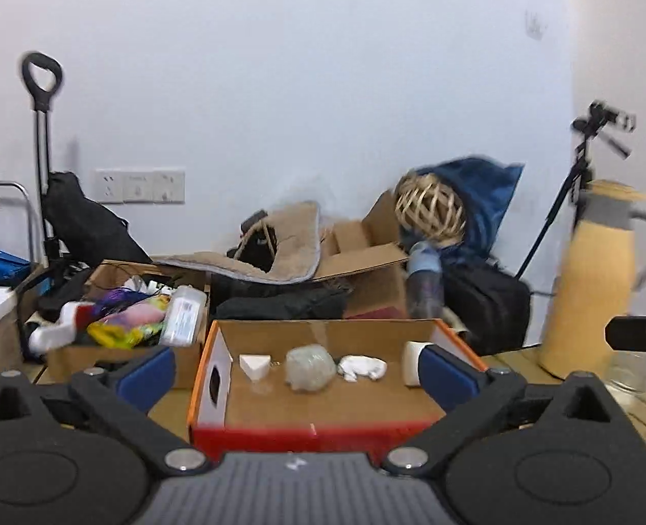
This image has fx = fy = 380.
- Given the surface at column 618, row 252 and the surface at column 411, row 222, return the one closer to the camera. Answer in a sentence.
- Of the surface at column 411, row 222 and the surface at column 618, row 252, the one nearer the lens is the surface at column 618, row 252.
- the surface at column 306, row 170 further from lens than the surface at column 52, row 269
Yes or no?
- Yes.
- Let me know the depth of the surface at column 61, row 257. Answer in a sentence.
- From where the picture was taken, the surface at column 61, row 257 is about 68.4 cm away.
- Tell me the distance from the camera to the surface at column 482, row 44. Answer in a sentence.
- The camera sees the surface at column 482, row 44 at a depth of 102.7 cm.
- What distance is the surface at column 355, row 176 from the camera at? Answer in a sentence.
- Along the camera's viewing axis, the surface at column 355, row 176 is 104.7 cm out.
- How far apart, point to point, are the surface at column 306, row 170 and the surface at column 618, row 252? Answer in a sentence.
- The surface at column 306, row 170 and the surface at column 618, row 252 sit about 78.5 cm from each other.
